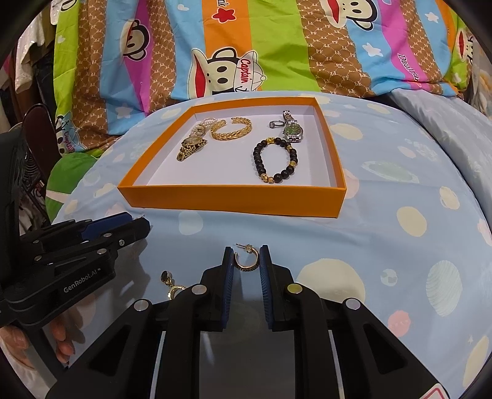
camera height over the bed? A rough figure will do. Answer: 0.12 meters
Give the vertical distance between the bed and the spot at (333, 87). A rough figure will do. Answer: 0.00 meters
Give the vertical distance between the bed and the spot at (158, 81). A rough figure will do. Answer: 0.07 meters
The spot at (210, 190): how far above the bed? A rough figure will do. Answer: 0.03 meters
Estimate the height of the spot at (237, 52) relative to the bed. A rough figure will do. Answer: 0.10 meters
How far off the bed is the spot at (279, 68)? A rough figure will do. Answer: 0.04 meters
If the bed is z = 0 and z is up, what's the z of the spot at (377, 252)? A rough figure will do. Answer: 0.00 meters
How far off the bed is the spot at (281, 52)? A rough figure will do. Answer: 0.09 meters
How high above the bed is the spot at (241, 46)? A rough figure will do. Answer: 0.11 meters
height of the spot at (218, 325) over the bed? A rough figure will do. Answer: 0.05 meters
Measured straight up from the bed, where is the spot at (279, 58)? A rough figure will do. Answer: 0.07 meters
